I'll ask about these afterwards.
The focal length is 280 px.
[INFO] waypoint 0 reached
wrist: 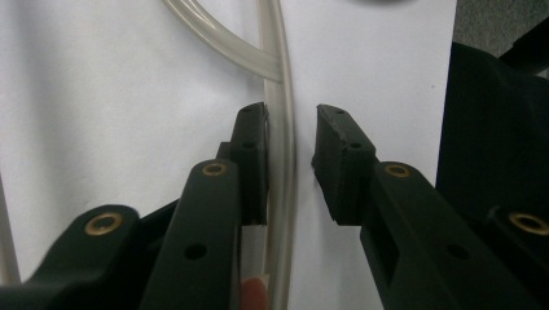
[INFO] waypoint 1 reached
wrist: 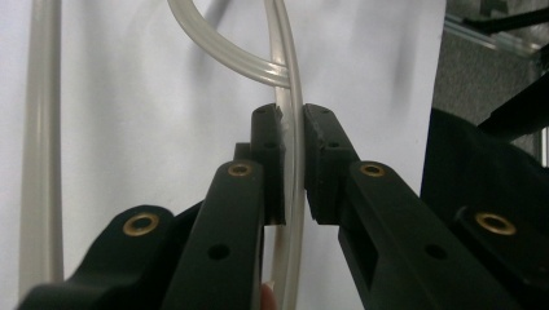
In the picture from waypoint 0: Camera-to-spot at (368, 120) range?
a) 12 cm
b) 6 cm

a

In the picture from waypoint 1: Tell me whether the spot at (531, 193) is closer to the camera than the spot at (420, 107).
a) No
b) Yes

a

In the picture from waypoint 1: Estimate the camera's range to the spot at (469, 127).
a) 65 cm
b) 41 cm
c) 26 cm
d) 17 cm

c

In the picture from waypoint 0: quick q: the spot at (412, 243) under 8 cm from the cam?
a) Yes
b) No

a

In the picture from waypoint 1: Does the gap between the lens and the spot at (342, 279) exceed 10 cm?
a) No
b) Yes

b

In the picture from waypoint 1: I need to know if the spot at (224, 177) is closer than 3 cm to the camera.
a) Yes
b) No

b

